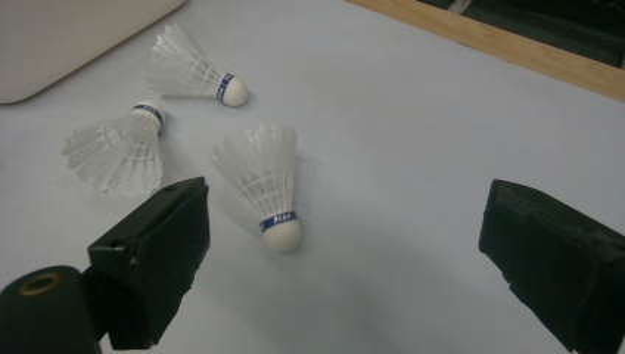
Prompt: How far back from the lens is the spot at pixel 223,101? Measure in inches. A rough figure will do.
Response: 11

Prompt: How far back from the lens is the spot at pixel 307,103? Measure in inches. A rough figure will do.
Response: 12

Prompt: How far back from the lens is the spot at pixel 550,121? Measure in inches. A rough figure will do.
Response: 12

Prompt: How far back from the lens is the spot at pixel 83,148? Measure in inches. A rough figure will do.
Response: 9

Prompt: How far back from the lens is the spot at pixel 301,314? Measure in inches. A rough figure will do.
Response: 8

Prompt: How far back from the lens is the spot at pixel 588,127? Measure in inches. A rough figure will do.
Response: 12

